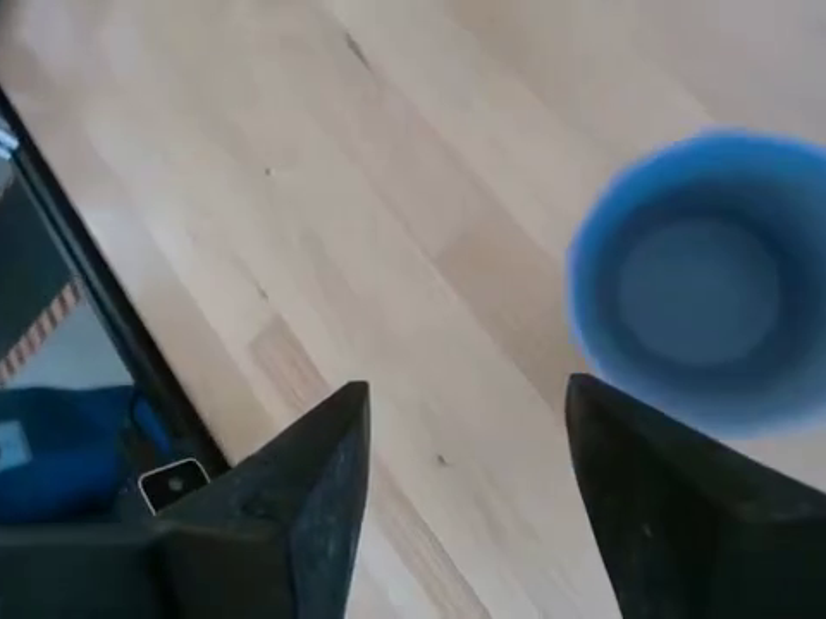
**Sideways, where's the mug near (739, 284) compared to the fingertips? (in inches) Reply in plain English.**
The off-center distance of the mug near (739, 284) from the gripper centerline is 4.8 inches right.

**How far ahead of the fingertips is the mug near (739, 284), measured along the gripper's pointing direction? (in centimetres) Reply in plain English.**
Ignoring sideways offset, the mug near (739, 284) is ahead of the fingertips along the gripper's pointing direction by 12.3 centimetres.

